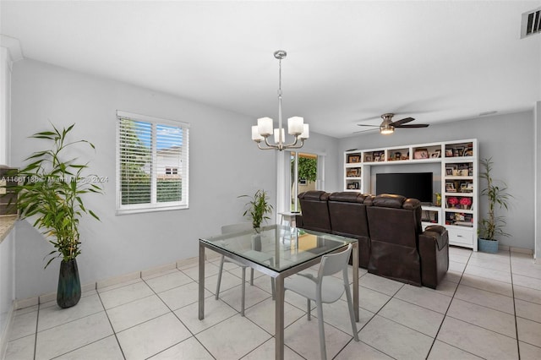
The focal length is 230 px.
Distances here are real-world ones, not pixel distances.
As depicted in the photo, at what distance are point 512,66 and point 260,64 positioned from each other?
2.77 m

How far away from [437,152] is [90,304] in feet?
20.9

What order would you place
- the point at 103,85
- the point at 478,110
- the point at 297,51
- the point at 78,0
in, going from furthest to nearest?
1. the point at 478,110
2. the point at 103,85
3. the point at 297,51
4. the point at 78,0

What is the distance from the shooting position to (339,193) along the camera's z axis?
132 inches

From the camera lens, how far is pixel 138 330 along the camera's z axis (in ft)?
6.68

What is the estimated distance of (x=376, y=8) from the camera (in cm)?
169

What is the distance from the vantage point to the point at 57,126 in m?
2.56

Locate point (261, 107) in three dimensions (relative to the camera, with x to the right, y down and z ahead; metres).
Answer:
(-0.15, -1.25, 4.00)

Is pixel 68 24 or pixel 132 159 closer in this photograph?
pixel 68 24

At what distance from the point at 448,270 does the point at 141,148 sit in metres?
4.72

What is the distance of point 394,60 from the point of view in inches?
96.0

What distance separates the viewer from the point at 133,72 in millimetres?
2721

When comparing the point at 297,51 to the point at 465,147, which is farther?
the point at 465,147

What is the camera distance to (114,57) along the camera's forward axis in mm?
2408

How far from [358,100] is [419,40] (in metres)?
1.57

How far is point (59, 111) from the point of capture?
2580 mm

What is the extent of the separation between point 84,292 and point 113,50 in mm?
2675

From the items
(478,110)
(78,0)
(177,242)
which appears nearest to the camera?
(78,0)

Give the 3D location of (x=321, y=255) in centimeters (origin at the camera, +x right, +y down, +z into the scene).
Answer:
(40, 59, 180)

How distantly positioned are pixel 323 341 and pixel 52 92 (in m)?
3.57

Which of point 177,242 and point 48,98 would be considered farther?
point 177,242

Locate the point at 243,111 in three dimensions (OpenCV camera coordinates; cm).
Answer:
(-49, -124, 418)

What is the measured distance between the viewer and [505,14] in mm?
1762
